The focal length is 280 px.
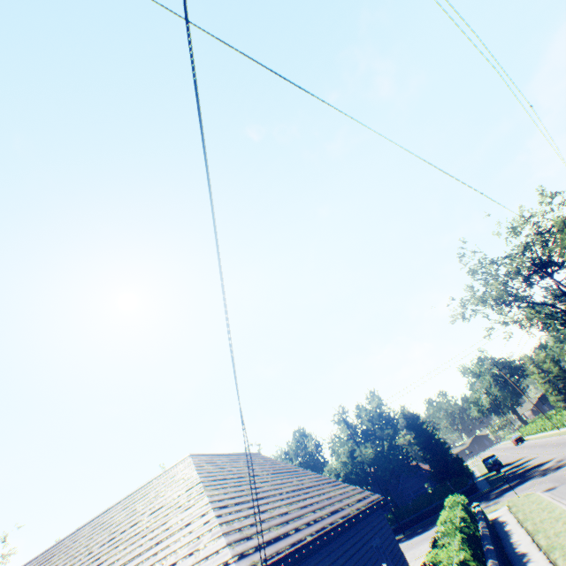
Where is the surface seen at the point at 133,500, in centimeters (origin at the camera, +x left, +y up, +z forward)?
(607, -885, 1153)

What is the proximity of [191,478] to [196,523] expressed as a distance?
3092 millimetres

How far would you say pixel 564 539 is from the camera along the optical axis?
9.81m

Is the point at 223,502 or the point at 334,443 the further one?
the point at 334,443

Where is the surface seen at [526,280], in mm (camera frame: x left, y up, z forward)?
(-31639, 287, 36750)

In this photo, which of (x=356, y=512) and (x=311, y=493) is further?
(x=311, y=493)

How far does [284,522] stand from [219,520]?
1788mm

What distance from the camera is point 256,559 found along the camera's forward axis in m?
5.17

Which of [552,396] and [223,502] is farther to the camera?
[552,396]

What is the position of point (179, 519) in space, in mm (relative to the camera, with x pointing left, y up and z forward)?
(2748, -6309, 7547)

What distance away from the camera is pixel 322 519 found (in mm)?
7996

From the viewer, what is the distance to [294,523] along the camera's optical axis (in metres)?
7.26

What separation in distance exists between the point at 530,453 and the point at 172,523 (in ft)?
159

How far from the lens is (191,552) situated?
235 inches

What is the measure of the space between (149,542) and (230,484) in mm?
2535

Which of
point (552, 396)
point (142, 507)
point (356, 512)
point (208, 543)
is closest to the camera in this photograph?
point (208, 543)

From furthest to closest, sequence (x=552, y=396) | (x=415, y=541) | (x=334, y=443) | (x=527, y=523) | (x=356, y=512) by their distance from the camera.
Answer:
(x=552, y=396) → (x=334, y=443) → (x=415, y=541) → (x=527, y=523) → (x=356, y=512)

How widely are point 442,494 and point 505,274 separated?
26.8 m

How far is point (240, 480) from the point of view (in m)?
9.95

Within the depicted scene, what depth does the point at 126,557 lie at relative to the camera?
7.61m

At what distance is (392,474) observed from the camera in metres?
33.0

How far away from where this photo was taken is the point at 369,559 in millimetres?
8742

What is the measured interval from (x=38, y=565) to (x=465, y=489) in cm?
3586
